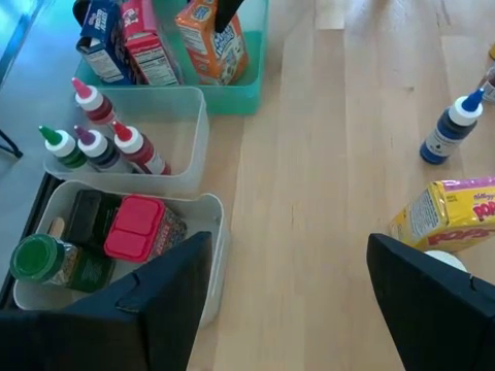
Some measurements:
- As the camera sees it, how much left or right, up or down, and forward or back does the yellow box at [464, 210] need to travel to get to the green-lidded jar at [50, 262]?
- left: 354 millimetres, down: 49 millimetres, forward: 35 millimetres
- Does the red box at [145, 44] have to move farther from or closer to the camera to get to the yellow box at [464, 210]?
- closer
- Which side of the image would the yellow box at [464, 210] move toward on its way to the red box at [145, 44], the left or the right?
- left
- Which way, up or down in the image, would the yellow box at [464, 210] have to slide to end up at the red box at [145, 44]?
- up
